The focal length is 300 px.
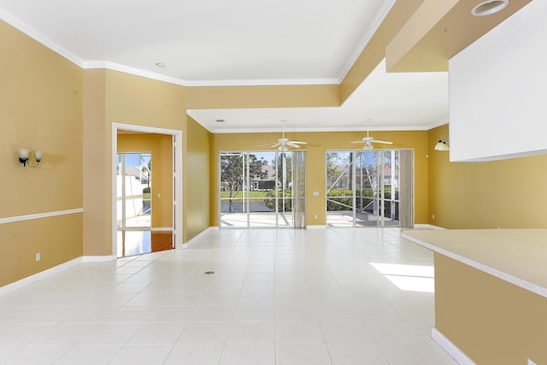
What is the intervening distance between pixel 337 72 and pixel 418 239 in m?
4.29

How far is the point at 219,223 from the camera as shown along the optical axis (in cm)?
880

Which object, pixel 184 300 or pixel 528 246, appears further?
pixel 184 300

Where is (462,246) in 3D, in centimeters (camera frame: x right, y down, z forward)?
(117, 40, 188)

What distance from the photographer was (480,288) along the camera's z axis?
1948 mm

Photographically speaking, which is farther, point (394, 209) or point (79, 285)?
point (394, 209)

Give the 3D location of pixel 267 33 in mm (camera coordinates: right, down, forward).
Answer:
(-79, -2037, 4176)

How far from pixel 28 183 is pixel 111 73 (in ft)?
7.46

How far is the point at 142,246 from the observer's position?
6432 mm

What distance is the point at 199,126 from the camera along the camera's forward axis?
7.49 metres

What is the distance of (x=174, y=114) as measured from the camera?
236 inches

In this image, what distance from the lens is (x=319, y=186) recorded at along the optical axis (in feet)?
28.7

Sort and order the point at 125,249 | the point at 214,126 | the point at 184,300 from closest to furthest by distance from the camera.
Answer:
the point at 184,300
the point at 125,249
the point at 214,126

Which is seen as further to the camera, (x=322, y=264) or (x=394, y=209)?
(x=394, y=209)

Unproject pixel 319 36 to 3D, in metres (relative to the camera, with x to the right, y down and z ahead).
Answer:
(0.65, -2.04, 4.27)

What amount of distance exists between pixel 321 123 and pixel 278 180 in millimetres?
2110

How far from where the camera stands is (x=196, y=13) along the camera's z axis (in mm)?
3691

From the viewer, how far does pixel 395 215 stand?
355 inches

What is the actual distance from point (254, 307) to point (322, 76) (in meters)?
4.46

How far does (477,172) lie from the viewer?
264 inches

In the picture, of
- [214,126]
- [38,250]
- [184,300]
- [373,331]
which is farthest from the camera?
[214,126]

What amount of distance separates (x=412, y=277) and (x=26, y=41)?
601 centimetres

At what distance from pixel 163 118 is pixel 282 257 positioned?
3.42 meters
